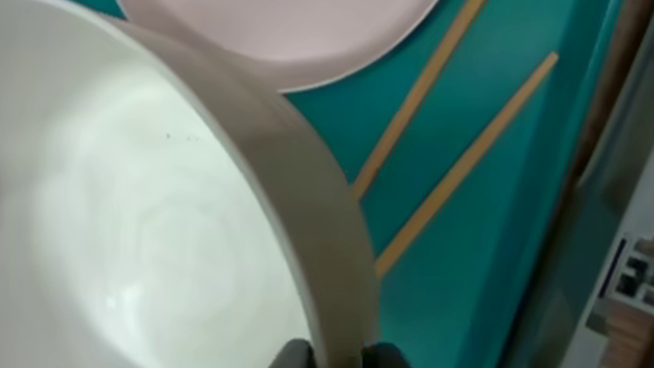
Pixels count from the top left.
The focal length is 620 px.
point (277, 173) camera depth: 9.2 centimetres.
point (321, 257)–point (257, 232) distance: 4.6 centimetres.
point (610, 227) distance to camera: 18.0 centimetres.
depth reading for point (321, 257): 9.3 centimetres.
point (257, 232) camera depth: 13.6 centimetres.
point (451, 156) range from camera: 27.7 centimetres.
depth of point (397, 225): 28.9 centimetres.
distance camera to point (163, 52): 9.1 centimetres.
